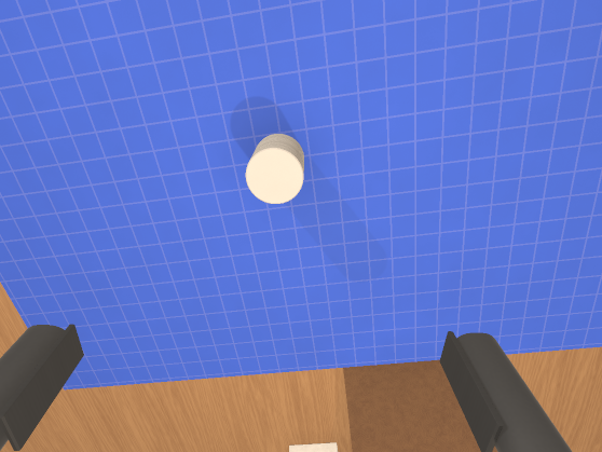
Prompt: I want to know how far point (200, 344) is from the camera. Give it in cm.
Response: roughly 38.2 cm

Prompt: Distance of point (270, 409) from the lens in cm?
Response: roughly 161.6 cm

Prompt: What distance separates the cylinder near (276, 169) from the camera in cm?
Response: roughly 25.4 cm

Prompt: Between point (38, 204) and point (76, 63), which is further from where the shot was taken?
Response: point (38, 204)

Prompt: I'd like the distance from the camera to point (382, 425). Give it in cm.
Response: roughly 124.2 cm

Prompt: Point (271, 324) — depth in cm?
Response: roughly 36.9 cm

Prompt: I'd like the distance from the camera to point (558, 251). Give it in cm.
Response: roughly 32.9 cm

